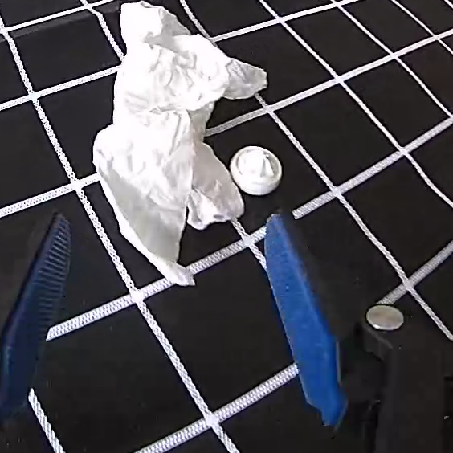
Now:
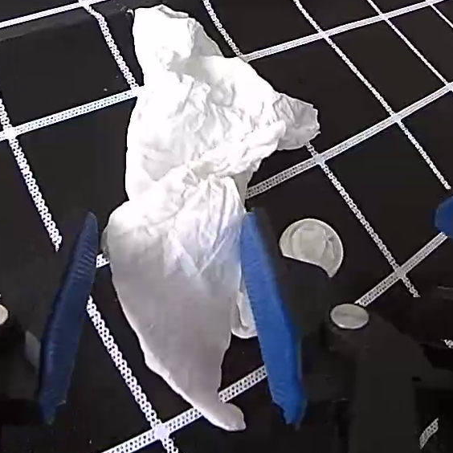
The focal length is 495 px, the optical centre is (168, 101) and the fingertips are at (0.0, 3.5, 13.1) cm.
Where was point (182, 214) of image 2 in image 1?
[147, 131]
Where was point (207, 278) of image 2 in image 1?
[165, 173]
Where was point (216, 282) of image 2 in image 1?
[173, 176]
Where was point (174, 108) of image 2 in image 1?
[148, 67]
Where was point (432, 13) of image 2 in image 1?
out of view
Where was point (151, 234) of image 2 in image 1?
[125, 144]
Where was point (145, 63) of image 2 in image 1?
[128, 40]
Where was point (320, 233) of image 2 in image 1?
[258, 154]
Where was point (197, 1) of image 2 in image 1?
out of view
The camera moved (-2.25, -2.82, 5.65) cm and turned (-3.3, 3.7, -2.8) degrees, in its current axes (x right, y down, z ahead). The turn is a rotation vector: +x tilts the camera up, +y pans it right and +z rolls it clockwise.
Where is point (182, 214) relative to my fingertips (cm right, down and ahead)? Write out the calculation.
In image 1: (147, 131)
Lens distortion: small
With the camera's turn undone = (147, 131) rotated by (3.3, -3.7, 2.8) degrees = (114, 101)
Disparity in y = 101 - 214 = -113 px
Pixels from centre = 101 - 101 = 0 px
Depth = (focal length * move down - pixels from centre * move ahead) / disparity = (495 * (-2.82) - 0 * 5.65) / (-113) = (-1395.9 - 0) / (-113) = -1395.9 / (-113) = 12.4 cm
Right of the camera = (x - centre x) * depth / focal length = (182 - 168) * 12.4 / 495 = 0.4 cm
Down from the camera = (y - centre y) * depth / focal length = (214 - 101) * 12.4 / 495 = 2.8 cm
From the fingertips = (right, down, depth) - fingertips = (0.4, 2.8, 12.4) - (0.0, 3.5, 13.1) = (0.4, -0.7, -0.7) cm
Between the fingers? yes
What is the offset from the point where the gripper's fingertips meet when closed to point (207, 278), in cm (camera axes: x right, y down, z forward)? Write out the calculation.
In image 1: (165, 173)
Lens distortion: small
With the camera's turn undone = (165, 173) rotated by (3.3, -3.7, 2.8) degrees = (130, 143)
Disparity in y = 143 - 278 = -135 px
Pixels from centre = 143 - 101 = 42 px
Depth = (focal length * move down - pixels from centre * move ahead) / disparity = (495 * (-2.82) - 42 * 5.65) / (-135) = (-1395.9 - 237.3) / (-135) = -1633.2 / (-135) = 12.1 cm
Right of the camera: about 1.0 cm
Down from the camera: about 4.5 cm
From the fingertips = (right, down, depth) - fingertips = (1.0, 4.5, 12.1) - (0.0, 3.5, 13.1) = (1.0, 1.0, -1.0) cm
Between the fingers? yes
